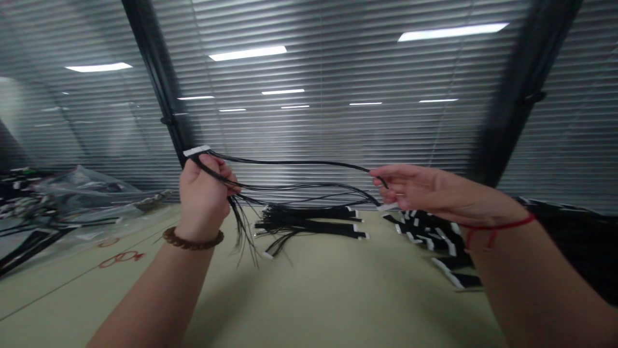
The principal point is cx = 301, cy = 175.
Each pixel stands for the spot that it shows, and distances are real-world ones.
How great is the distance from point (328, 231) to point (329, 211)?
0.12m

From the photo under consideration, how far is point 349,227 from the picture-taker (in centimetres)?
44.4

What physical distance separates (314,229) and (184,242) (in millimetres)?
347

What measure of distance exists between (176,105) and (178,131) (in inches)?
4.54

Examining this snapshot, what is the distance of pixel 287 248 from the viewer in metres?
0.37

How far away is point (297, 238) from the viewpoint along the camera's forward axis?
409mm

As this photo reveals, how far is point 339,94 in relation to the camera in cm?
47.7

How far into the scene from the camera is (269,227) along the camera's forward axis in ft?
1.55

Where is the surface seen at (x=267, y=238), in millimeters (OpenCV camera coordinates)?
(-91, 226, 413)

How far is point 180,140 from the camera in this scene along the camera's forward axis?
56.5 centimetres

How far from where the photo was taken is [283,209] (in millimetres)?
586

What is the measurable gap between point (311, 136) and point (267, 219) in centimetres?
42.6

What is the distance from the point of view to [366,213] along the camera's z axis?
1.764ft

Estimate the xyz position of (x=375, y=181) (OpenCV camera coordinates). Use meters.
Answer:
(0.106, 0.012, 0.218)

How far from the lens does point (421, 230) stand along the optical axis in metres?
0.41

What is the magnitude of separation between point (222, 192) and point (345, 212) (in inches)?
17.95

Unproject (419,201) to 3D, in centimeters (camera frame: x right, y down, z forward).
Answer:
(12.8, 3.8, 16.5)
